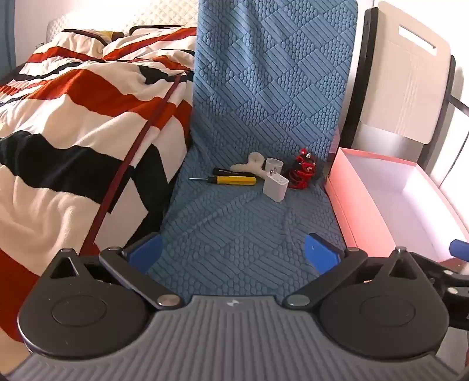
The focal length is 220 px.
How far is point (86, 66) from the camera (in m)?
0.37
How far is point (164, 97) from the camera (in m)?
0.47
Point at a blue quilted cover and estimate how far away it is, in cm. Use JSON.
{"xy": [272, 62], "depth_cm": 43.9}
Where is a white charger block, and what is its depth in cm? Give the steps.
Location: (275, 184)
Edges: (271, 198), (279, 173)
Size in pixels = sqrt((279 - 271)**2 + (198 - 173)**2) = 26 px
Real size ~ 6.2 cm
Distance = focal length * real size / size in pixels = 220 * 6.2 / 26 = 52.5 cm
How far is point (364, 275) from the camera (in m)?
0.08
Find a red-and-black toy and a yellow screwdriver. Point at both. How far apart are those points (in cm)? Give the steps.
Red-and-black toy: pixel (302, 171), depth ~ 53.1 cm
Yellow screwdriver: pixel (230, 180), depth ~ 53.9 cm
Offset across the image ~ 18.1 cm
Depth offset = 53.9 - 53.1 = 0.8 cm
Distance = sqrt(offset across the image**2 + depth offset**2) = sqrt(18.1**2 + 0.8**2) = 18.1 cm
